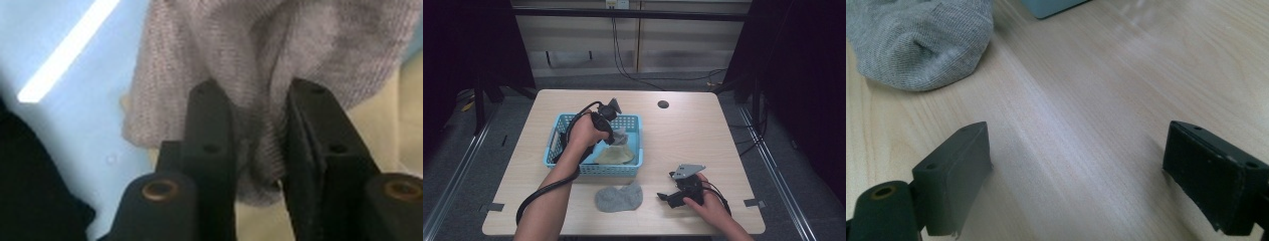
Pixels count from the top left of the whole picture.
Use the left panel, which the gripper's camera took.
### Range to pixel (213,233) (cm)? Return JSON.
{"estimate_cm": 7.7}

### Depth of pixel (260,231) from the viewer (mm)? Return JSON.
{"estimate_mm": 183}

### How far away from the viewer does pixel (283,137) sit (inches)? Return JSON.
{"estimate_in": 4.1}

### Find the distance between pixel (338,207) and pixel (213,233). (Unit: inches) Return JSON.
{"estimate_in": 0.8}

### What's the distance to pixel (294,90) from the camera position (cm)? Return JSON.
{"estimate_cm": 9.7}

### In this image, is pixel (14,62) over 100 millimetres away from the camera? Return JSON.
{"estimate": true}

